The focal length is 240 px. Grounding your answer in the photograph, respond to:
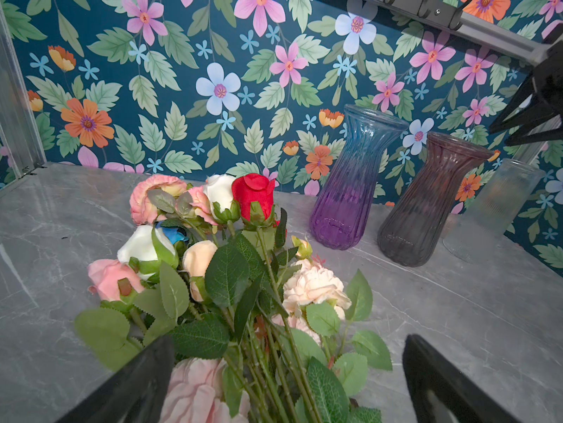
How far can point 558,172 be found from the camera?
59.7cm

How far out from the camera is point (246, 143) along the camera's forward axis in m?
0.550

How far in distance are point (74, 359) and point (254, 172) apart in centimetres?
44.0

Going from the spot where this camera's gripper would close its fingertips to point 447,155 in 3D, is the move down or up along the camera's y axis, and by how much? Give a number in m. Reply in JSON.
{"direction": "up", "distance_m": 0.141}

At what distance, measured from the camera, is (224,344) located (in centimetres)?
19.2

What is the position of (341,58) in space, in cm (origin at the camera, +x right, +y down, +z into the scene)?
(12.6, -29.8, 49.1)

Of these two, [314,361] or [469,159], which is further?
[469,159]

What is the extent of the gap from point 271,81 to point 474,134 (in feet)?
1.861

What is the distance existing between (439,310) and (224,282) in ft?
1.134

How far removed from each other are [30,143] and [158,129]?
0.235 metres

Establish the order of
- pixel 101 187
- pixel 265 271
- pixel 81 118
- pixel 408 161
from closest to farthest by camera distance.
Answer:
pixel 265 271, pixel 101 187, pixel 81 118, pixel 408 161

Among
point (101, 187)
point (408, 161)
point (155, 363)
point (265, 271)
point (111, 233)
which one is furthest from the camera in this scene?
point (408, 161)

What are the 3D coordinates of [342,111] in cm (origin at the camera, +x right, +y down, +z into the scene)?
(14.2, -21.7, 54.6)

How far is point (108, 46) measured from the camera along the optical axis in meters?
0.431

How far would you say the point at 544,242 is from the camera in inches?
24.06

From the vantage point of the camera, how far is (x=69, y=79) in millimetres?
447

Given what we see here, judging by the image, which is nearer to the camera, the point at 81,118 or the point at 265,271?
the point at 265,271

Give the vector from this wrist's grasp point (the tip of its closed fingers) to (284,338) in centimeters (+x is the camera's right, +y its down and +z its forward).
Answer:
(0.0, 5.9, 12.7)

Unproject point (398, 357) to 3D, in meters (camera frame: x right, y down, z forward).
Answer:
(0.144, 0.169, 0.283)

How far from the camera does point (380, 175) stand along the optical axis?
0.647m

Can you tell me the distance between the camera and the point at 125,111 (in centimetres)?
48.4

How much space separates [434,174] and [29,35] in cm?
72.2

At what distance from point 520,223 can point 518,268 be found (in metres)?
0.233

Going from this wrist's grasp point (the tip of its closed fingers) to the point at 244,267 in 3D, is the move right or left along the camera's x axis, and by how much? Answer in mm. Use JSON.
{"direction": "left", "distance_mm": 40}

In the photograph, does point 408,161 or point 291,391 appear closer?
point 291,391

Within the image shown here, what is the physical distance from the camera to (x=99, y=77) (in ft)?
1.481

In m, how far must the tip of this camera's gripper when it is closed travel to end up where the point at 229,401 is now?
0.118
